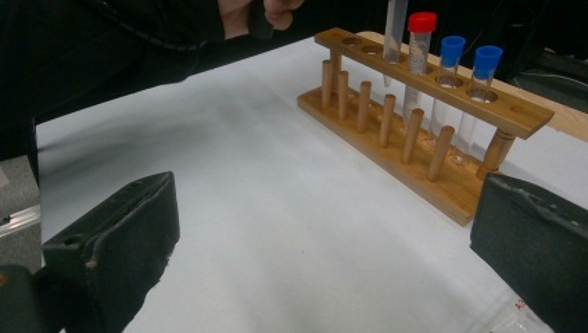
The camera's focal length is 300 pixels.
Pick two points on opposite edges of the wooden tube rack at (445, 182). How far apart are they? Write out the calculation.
Actual size ≈ 23.1 cm
Edge pixels: (321, 32), (500, 164)
Size in pixels = √((500 − 321)² + (164 − 32)²) = 222 px
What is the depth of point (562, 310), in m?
0.063
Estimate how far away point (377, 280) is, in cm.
22.3
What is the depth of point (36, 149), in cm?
36.6
